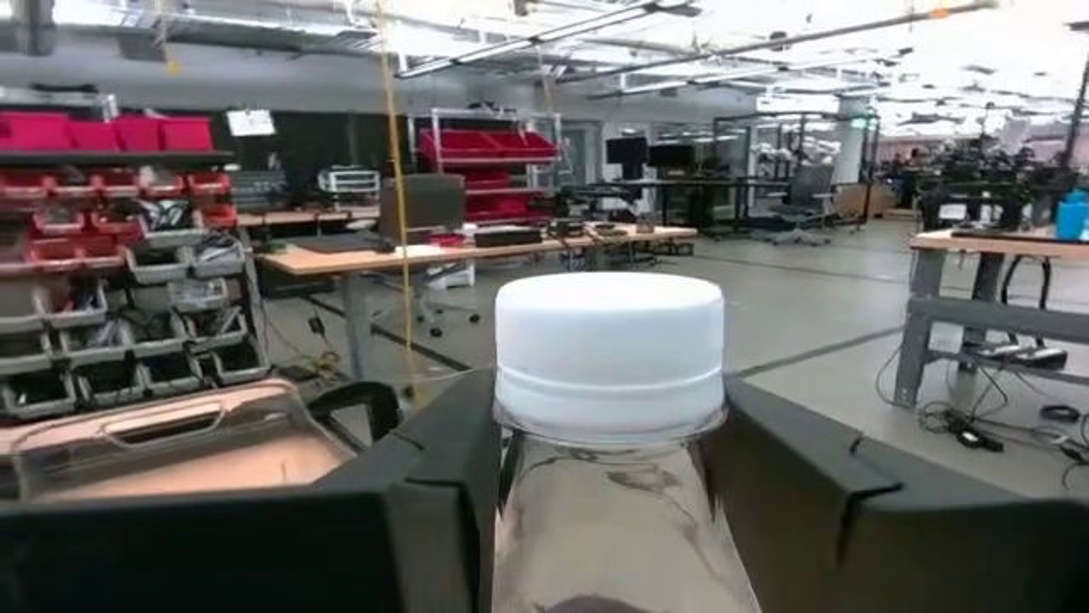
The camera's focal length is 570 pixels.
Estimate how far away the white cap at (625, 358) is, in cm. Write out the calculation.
Physical size ≈ 3.6 cm
Opposite edges: (497, 358), (722, 358)
Size in the image = 722 − 497 = 225 px
Depth = focal length × physical size / size in the image = 570 × 3.6 / 225 = 9.1 cm
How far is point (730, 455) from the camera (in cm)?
9.4
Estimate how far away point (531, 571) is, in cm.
9.1
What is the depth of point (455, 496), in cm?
6.3
